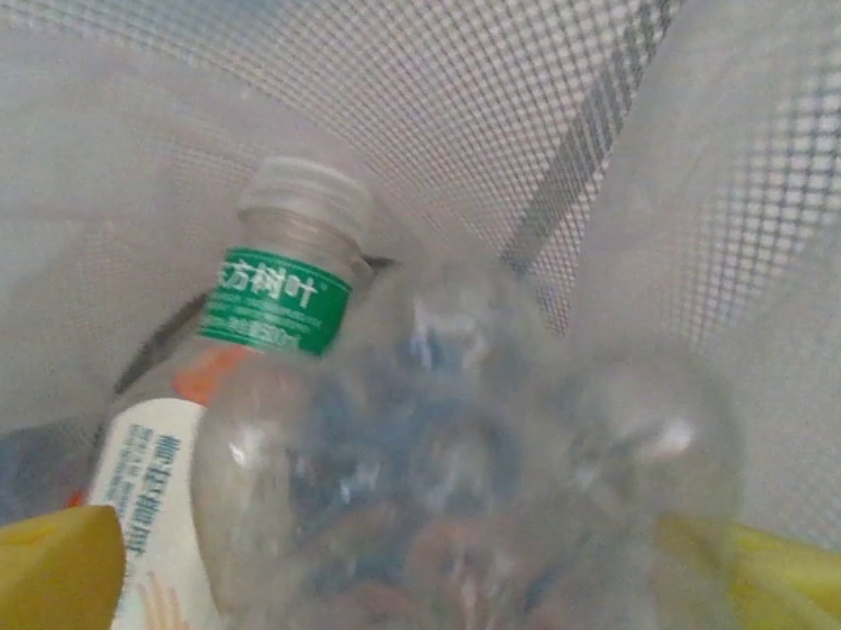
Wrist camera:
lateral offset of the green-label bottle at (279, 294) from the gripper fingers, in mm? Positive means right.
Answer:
-30
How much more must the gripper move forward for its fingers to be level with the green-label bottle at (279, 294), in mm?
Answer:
91
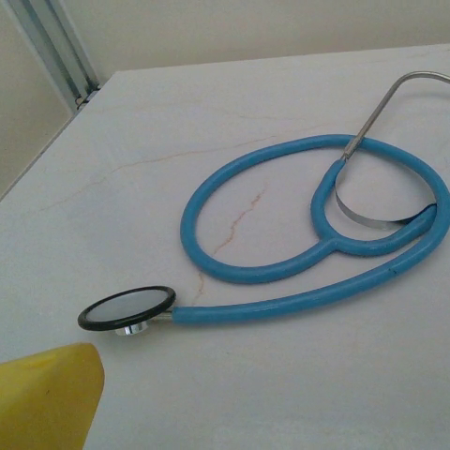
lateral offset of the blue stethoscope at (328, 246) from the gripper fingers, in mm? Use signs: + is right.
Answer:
+26
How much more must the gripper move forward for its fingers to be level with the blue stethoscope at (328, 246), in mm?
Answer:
110
